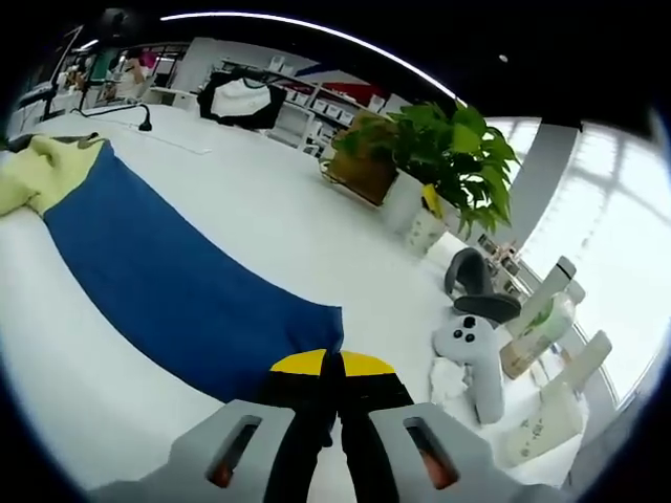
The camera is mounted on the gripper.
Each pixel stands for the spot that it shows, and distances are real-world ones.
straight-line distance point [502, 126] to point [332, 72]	12.3 ft
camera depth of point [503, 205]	1.2 ft
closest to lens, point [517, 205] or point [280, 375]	point [280, 375]
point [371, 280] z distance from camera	0.9 ft
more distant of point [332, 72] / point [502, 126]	point [332, 72]
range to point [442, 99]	11.1 ft
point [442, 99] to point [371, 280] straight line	16.4 ft
